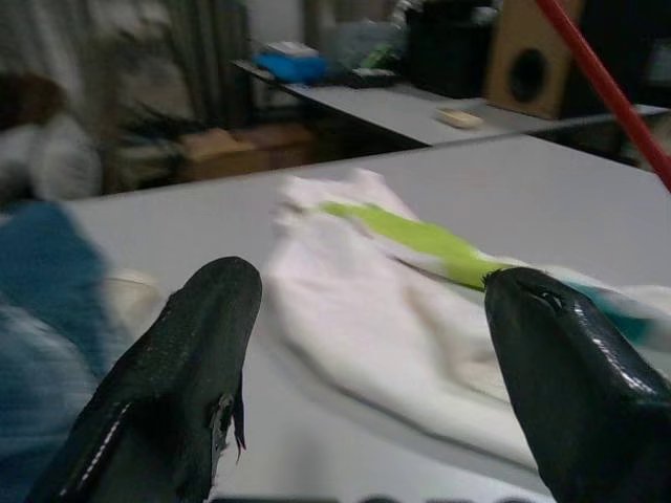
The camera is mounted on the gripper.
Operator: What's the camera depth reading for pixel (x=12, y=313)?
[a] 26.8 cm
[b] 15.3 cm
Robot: [a] 26.8 cm
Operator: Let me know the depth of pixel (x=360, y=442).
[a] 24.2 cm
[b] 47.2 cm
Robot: [a] 24.2 cm
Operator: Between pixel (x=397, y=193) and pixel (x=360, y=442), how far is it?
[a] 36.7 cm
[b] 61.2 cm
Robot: [a] 36.7 cm
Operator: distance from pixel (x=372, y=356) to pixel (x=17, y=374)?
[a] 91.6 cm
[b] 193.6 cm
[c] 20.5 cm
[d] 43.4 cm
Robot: [c] 20.5 cm
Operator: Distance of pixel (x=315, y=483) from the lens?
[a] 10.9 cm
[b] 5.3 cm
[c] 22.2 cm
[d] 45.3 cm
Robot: [c] 22.2 cm
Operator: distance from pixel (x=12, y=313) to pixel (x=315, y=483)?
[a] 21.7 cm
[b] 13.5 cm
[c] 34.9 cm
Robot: [a] 21.7 cm
